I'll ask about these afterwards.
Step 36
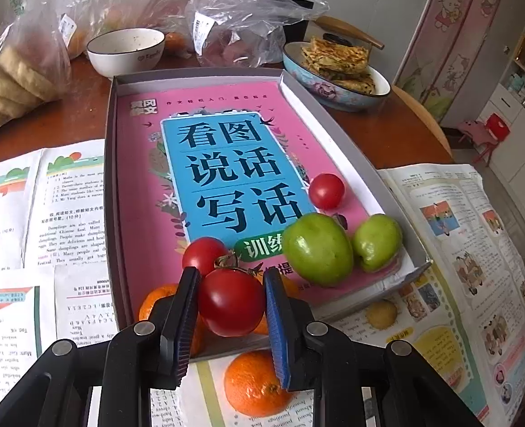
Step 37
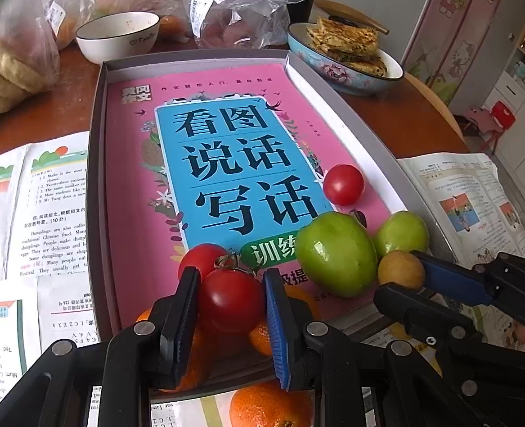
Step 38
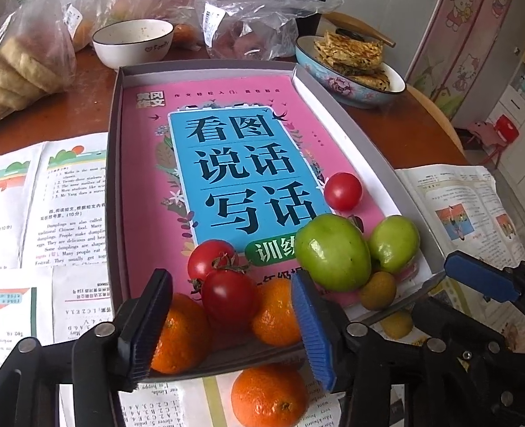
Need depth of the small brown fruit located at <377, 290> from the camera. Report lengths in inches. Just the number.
6.4
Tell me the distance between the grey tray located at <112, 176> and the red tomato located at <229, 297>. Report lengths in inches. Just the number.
4.8
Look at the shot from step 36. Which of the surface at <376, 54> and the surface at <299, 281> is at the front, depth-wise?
surface at <299, 281>
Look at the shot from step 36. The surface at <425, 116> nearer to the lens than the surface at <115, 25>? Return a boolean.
false
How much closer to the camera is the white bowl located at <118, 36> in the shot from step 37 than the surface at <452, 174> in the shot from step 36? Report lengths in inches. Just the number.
5.2
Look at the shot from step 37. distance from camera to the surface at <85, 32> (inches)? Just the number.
10.1
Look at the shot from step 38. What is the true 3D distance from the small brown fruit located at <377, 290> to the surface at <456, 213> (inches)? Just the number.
8.4
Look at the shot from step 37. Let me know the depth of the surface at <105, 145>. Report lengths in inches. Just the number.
7.8
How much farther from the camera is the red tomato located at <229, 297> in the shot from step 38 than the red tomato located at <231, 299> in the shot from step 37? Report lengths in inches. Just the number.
0.9
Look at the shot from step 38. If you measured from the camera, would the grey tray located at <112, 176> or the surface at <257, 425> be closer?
surface at <257, 425>
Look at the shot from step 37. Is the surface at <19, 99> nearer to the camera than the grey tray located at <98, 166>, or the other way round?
grey tray located at <98, 166>
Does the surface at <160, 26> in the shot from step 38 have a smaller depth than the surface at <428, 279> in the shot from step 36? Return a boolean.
false
